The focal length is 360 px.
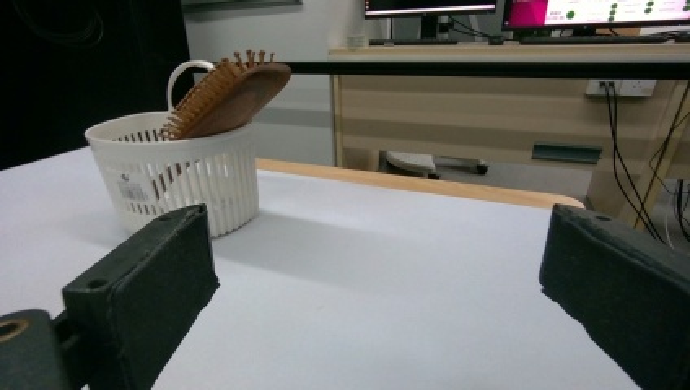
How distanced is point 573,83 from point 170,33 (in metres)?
1.496

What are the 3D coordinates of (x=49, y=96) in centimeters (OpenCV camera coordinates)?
(-108.1, -36.1, 128.8)

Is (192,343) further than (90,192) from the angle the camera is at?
No

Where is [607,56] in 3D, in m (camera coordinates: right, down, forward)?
(0.805, -0.424, 1.071)

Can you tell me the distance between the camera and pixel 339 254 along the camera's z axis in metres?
0.309

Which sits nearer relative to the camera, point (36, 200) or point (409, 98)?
point (36, 200)

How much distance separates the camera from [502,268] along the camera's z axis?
28.2cm

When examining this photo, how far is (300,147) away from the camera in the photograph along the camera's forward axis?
65.06 inches

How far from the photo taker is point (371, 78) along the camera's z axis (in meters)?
1.415

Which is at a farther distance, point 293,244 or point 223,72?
point 293,244

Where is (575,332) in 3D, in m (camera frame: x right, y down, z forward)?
(0.145, 0.086, 0.220)

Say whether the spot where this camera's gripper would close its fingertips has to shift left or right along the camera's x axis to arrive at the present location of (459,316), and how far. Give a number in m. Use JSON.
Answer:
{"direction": "right", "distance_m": 0.069}

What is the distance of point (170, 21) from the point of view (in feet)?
4.523

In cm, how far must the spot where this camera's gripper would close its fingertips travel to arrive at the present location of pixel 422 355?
13.7

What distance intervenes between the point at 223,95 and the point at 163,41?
4.653ft

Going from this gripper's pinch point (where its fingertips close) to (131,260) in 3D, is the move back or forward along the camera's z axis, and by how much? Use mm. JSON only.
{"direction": "back", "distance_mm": 45}

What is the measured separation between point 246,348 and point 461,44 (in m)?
1.456

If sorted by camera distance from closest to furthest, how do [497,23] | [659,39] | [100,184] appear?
1. [100,184]
2. [659,39]
3. [497,23]

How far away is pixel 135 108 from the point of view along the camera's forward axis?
1.521 metres

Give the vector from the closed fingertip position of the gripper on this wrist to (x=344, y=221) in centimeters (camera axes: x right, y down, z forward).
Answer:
(-0.9, 2.1, 25.2)

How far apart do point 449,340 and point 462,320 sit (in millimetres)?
21

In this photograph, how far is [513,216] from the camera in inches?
14.18

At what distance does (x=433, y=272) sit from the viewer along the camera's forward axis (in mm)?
282

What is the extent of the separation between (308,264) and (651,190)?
1424 millimetres

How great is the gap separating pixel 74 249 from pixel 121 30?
1.416 m

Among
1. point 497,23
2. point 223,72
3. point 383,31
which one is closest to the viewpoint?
point 223,72

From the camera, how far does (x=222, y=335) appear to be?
0.228 metres
